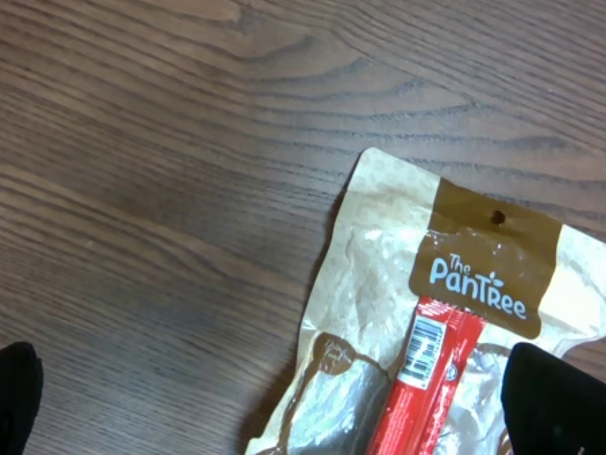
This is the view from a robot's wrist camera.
(1) Find the left/right offset of the barcode relative to the tips of the gripper. Answer in mm. Digits only. Count right as positive.
Solution: 79
(2) How deep is the snack pouch relative to the fingertips, in the gripper's pointing direction (mm)? Digits only.
Solution: 120
(3) In the left-right direction, how far is the snack pouch from the fingers (mm)? Digits only. Positive means right.
Solution: 83
